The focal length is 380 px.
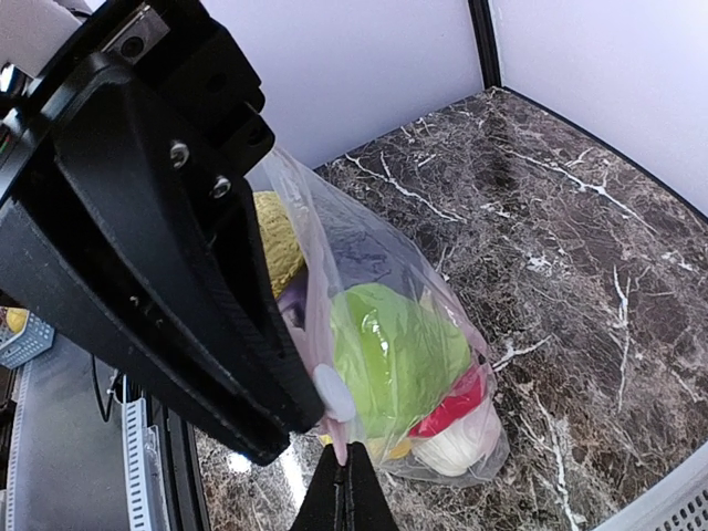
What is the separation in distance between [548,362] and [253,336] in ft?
1.146

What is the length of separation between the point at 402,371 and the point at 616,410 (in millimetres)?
275

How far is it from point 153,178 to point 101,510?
21.58 inches

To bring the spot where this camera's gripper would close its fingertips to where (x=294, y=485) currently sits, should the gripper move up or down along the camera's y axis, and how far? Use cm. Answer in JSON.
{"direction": "down", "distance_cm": 16.7}

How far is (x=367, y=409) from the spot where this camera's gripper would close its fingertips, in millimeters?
52

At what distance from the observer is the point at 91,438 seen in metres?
0.450

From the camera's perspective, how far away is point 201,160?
9.0 cm

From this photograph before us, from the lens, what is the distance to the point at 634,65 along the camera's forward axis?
363 millimetres

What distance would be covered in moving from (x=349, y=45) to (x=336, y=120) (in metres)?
0.142

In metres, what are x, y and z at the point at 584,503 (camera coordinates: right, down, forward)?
(0.206, 0.203, 0.234)

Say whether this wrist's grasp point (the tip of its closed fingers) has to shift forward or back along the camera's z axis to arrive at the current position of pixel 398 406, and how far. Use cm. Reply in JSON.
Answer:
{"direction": "forward", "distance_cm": 5.4}

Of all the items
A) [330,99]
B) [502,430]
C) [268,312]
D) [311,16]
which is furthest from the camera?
[330,99]

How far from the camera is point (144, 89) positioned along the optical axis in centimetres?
6.3

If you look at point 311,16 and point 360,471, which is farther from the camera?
point 311,16

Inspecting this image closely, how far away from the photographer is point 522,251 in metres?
0.419

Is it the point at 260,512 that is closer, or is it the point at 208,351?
the point at 208,351

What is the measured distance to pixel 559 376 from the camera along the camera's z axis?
0.315m

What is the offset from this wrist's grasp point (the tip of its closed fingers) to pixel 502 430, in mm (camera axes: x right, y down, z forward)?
(145, 98, 209)

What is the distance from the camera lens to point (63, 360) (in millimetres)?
593

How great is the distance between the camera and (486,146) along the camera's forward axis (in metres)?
0.559

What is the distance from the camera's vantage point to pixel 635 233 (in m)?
0.370

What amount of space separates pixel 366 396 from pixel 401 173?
19.32 inches

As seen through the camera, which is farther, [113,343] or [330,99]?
[330,99]

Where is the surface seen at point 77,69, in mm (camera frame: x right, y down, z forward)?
(-59, -44, 61)

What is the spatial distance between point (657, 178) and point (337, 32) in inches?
22.43

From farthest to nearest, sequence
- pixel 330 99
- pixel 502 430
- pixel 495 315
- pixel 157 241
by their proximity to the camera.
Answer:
pixel 330 99 > pixel 495 315 > pixel 502 430 > pixel 157 241

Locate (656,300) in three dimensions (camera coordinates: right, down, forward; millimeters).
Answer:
(340, 37, 314)
